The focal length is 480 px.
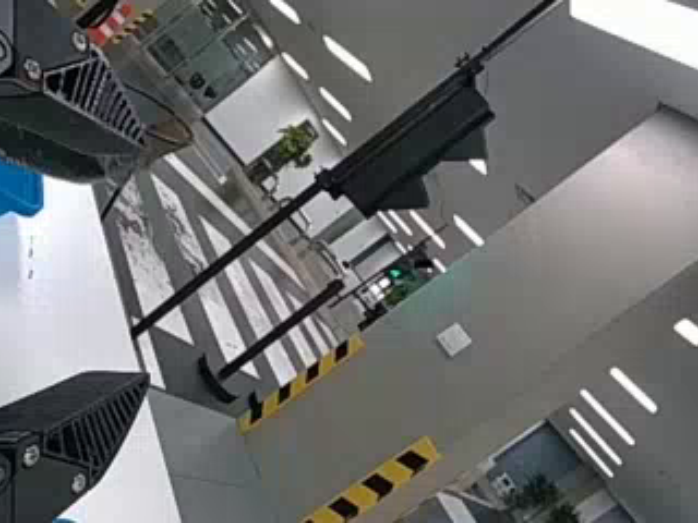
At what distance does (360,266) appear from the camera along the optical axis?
9559 mm

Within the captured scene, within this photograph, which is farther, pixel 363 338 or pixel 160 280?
pixel 160 280

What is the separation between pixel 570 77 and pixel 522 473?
9.470 meters

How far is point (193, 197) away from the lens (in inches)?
201.48

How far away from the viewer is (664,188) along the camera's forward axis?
2261 millimetres

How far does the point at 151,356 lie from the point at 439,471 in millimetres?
1498

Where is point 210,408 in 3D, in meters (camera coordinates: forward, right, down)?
(2.353, -0.706, 0.748)

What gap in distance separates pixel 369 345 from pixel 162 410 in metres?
1.040

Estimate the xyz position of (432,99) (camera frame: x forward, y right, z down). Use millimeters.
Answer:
(2025, 349, -687)

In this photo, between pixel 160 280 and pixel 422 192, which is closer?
pixel 422 192

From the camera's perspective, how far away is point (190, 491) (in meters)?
1.759

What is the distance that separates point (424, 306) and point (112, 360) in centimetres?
203.7

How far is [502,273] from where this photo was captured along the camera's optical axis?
7.742 feet

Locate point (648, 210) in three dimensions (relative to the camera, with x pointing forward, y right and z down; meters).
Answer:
(2.239, 1.349, -0.233)

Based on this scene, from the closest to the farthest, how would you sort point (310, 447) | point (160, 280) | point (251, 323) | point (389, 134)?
point (389, 134) < point (310, 447) < point (160, 280) < point (251, 323)

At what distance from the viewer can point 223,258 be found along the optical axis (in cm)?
203.3

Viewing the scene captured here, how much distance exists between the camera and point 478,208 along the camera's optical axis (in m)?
6.238

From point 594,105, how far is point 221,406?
110.51 inches

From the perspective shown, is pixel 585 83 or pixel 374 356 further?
pixel 585 83

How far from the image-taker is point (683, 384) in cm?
447.8

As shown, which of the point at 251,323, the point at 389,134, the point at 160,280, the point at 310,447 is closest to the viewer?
the point at 389,134

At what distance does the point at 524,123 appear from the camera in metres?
3.851

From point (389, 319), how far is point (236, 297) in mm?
1928
